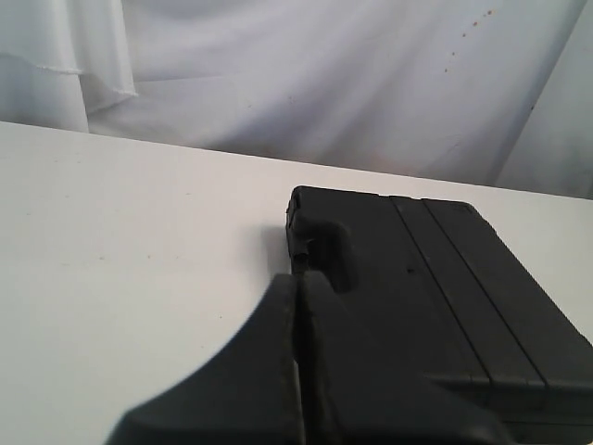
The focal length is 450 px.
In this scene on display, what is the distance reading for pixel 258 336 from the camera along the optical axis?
3.27 inches

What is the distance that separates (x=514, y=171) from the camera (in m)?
0.89

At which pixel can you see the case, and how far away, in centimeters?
(445, 307), 33.7 centimeters

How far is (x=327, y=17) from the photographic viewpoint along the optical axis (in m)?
0.76

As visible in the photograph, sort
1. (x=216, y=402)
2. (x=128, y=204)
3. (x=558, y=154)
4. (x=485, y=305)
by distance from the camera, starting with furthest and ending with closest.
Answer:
1. (x=558, y=154)
2. (x=128, y=204)
3. (x=485, y=305)
4. (x=216, y=402)

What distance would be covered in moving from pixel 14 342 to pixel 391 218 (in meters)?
0.33

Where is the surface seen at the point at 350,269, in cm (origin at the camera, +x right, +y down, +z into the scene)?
(4.4, 5.3, 36.2)

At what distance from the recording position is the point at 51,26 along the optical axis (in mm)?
693

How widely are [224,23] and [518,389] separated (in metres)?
0.68

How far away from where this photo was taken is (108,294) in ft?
1.29

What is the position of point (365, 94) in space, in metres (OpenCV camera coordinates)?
(0.125, -0.192, 0.812)

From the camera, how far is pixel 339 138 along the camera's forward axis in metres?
0.86

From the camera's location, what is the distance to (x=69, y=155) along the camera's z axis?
0.60m

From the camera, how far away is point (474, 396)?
0.927ft

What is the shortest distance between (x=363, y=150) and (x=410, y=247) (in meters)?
0.48

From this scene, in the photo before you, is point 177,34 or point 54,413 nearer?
point 54,413

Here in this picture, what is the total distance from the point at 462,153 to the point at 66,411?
2.572ft

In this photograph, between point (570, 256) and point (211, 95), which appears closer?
point (570, 256)
